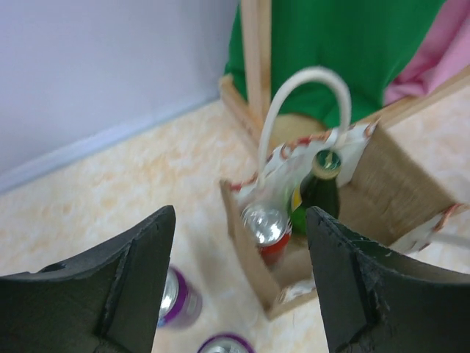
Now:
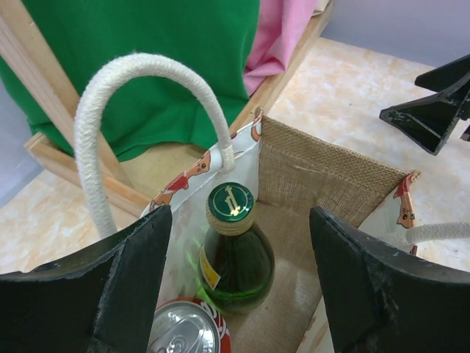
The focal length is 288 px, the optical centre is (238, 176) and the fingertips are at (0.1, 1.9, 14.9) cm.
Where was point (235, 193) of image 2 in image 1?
[333, 158]
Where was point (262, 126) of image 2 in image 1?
[375, 130]
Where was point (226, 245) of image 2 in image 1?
[314, 184]
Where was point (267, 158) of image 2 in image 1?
[368, 154]
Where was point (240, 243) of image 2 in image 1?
[322, 185]
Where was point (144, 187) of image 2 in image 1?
[276, 137]
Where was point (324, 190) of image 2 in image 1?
[399, 194]
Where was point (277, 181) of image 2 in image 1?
[369, 174]
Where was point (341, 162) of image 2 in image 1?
[415, 176]
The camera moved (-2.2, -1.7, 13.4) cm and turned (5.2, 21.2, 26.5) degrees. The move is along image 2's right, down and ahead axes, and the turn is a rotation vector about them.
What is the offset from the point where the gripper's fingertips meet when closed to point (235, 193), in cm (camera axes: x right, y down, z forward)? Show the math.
In image 1: (333, 158)
Lens distortion: small
Without the rotation = (333, 158) rotated by (-5.2, -21.2, -26.5) degrees = (215, 169)
Disparity in y = 169 − 193 = -24 px
Pixels from centre = 169 − 176 = -7 px
Depth = (focal length × move down − pixels from centre × move ahead) / disparity = (288 × (-1.7) − (-7) × 13.4) / (-24) = (-489.6 − (-93.8)) / (-24) = -395.8 / (-24) = 16.5 cm
Right of the camera = (x − centre x) × depth / focal length = (235 − 238) × 16.5 / 288 = -0.2 cm
Down from the camera = (y − centre y) × depth / focal length = (193 − 176) × 16.5 / 288 = 1.0 cm
Offset = (right, down, depth) − fingertips = (-0.2, 1.0, 16.5) − (0.1, 1.9, 14.9) = (-0.3, -0.9, 1.6) cm
Would closing now pinch that exact spot? no
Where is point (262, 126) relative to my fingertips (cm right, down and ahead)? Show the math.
In image 1: (375, 130)
Lens distortion: small
Without the rotation = (375, 130) rotated by (-5.2, -21.2, -26.5) degrees = (237, 131)
Disparity in x = 237 − 262 = -25 px
Pixels from centre = 237 − 238 = -1 px
Depth = (focal length × move right − pixels from centre × move ahead) / disparity = (288 × (-2.2) − (-1) × 13.4) / (-25) = (-633.6 − (-13.4)) / (-25) = -620.2 / (-25) = 24.8 cm
Right of the camera = (x − centre x) × depth / focal length = (262 − 238) × 24.8 / 288 = 2.1 cm
Down from the camera = (y − centre y) × depth / focal length = (126 − 176) × 24.8 / 288 = -4.3 cm
Offset = (right, down, depth) − fingertips = (2.1, -4.3, 24.8) − (0.1, 1.9, 14.9) = (2.0, -6.2, 9.9) cm
Would closing now pinch that exact spot? no
